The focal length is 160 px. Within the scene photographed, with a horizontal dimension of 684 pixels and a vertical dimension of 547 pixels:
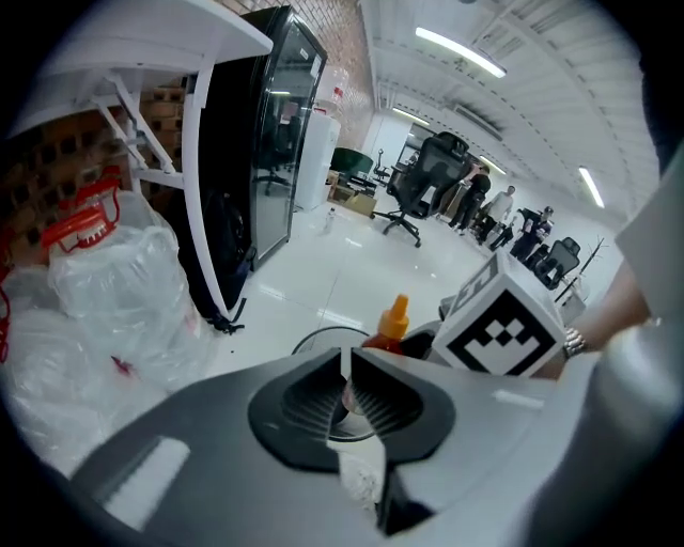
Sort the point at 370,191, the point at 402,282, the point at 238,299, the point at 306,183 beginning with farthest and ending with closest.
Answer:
the point at 370,191 → the point at 306,183 → the point at 402,282 → the point at 238,299

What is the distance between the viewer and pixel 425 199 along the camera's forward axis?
1315 millimetres

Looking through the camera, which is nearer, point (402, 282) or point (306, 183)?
point (402, 282)

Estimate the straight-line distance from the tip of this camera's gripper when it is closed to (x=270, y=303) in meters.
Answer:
0.609

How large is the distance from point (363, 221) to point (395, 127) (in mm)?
4422

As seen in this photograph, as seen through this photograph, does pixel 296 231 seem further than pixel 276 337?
Yes

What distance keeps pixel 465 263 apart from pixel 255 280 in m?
2.370

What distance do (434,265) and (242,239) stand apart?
1550 millimetres

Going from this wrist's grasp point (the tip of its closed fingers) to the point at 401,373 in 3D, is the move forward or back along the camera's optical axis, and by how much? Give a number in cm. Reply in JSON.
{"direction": "back", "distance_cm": 3.9}

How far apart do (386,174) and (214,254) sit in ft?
17.603

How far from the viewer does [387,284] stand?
98.1cm

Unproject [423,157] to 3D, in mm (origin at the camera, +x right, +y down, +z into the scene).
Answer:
(633, -954, 1107)

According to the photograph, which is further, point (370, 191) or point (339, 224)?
point (370, 191)

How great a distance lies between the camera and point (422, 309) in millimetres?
906

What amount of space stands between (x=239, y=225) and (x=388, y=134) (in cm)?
542.8

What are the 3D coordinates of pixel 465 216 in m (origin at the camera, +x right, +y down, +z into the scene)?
(2.636, -1.249, 3.049)

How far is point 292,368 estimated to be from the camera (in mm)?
77

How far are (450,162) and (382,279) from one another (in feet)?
3.716

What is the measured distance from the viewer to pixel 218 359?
0.395 metres

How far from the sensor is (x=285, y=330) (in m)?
0.560

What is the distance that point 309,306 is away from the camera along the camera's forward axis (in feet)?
2.234

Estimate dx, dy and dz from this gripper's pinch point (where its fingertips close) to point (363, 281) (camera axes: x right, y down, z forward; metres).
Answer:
(0.088, 0.002, 0.820)

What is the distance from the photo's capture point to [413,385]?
0.061 metres

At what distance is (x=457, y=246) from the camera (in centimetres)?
245.3

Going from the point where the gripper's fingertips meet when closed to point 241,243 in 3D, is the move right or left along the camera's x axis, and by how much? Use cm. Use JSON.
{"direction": "left", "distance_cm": 39.2}

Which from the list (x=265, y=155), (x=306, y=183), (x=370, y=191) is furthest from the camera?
(x=370, y=191)

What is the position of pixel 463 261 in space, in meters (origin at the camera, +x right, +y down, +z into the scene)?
(1.593, -0.150, 1.951)
